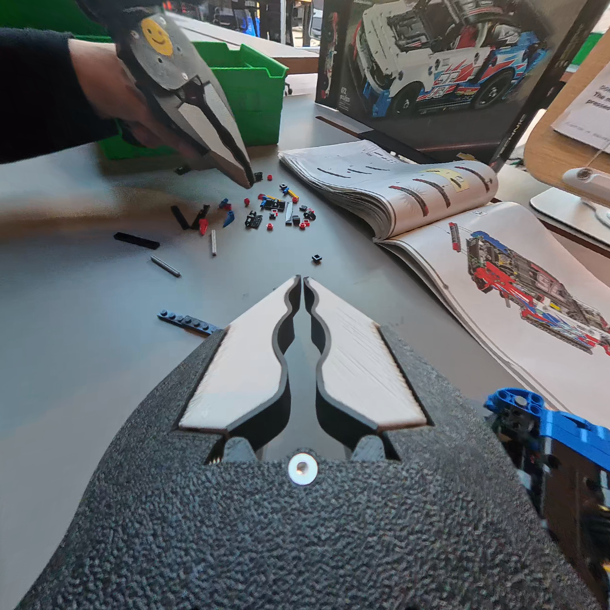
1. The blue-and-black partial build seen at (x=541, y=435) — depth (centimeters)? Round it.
13 cm
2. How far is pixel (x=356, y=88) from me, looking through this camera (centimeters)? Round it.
54 cm
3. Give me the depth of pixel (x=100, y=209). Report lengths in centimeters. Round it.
30 cm
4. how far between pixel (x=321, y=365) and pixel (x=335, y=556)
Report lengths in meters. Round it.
0.05 m
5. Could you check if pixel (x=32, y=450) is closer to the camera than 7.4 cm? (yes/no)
no
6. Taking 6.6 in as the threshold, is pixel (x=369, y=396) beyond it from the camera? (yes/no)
no
